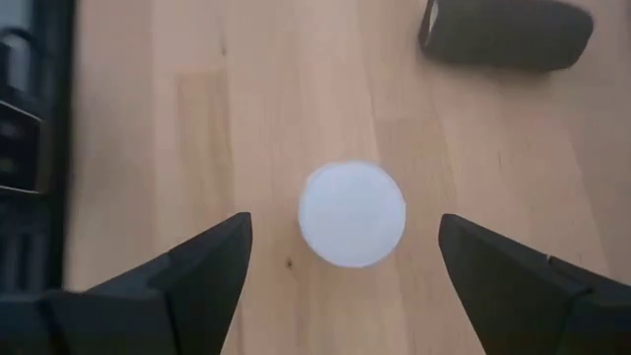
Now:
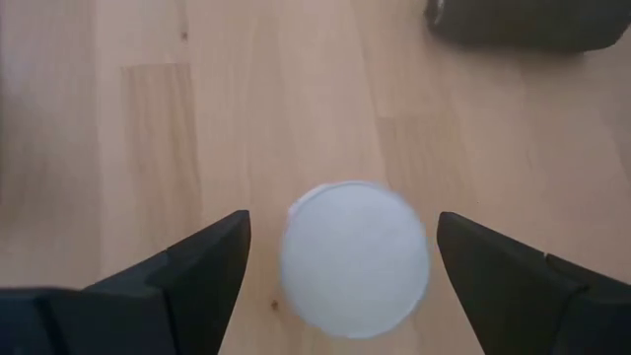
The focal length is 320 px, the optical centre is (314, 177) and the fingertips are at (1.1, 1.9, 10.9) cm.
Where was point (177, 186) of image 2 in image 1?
[215, 171]
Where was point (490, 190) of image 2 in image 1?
[470, 187]
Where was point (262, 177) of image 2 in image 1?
[282, 166]
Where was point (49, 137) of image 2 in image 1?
[118, 129]
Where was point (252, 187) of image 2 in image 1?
[273, 172]
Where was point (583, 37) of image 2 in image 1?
[546, 60]
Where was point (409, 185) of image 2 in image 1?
[402, 179]
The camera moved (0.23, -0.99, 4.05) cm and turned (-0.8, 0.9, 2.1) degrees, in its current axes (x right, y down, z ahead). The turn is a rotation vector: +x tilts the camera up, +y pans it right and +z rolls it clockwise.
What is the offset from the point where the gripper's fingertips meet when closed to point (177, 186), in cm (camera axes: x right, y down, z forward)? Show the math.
Match in image 1: (215, 171)
Lens distortion: small
Without the rotation = (215, 171) rotated by (0.8, -0.9, -2.1) degrees = (209, 170)
Parallax in x = 209 - 177 = 32 px
Pixels from centre = 209 - 314 = -105 px
Depth = (focal length * move right - pixels from centre * move ahead) / parallax = (320 * 0.23 - (-105) * 4.05) / 32 = (73.6 - (-425.25)) / 32 = 498.85 / 32 = 15.6 cm
Right of the camera = (x - centre x) * depth / focal length = (177 - 314) * 15.6 / 320 = -6.7 cm
Down from the camera = (y - centre y) * depth / focal length = (186 - 177) * 15.6 / 320 = 0.4 cm
From the fingertips = (right, down, depth) - fingertips = (-6.7, 0.4, 15.6) - (1.1, 1.9, 10.9) = (-7.8, -1.5, 4.7) cm
Would closing now pinch that exact spot? no
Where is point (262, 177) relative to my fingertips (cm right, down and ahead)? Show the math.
Match in image 1: (282, 166)
Lens distortion: small
Without the rotation = (282, 166) rotated by (0.8, -0.9, -2.1) degrees = (276, 163)
Parallax in x = 276 - 262 = 14 px
Pixels from centre = 276 - 314 = -38 px
Depth = (focal length * move right - pixels from centre * move ahead) / parallax = (320 * 0.23 - (-38) * 4.05) / 14 = (73.6 - (-153.9)) / 14 = 227.5 / 14 = 16.2 cm
Right of the camera = (x - centre x) * depth / focal length = (262 - 314) * 16.2 / 320 = -2.6 cm
Down from the camera = (y - centre y) * depth / focal length = (177 - 177) * 16.2 / 320 = 0.0 cm
From the fingertips = (right, down, depth) - fingertips = (-2.6, 0.0, 16.2) - (1.1, 1.9, 10.9) = (-3.7, -1.9, 5.3) cm
Would closing now pinch that exact spot? no
